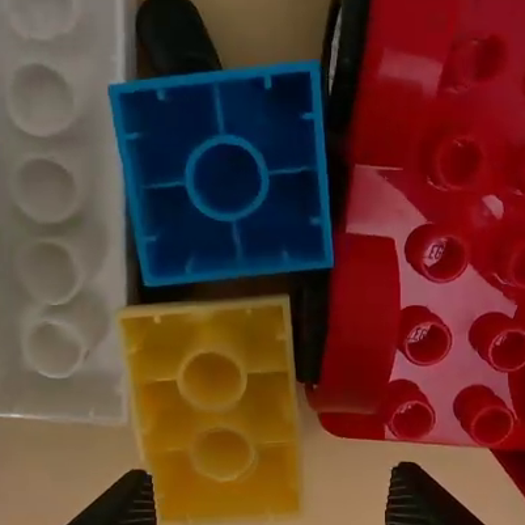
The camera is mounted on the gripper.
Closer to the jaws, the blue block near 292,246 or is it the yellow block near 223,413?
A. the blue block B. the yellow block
B

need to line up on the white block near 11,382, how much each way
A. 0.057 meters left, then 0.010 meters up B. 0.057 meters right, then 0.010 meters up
A

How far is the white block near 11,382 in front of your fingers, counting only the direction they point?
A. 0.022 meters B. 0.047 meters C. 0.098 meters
A

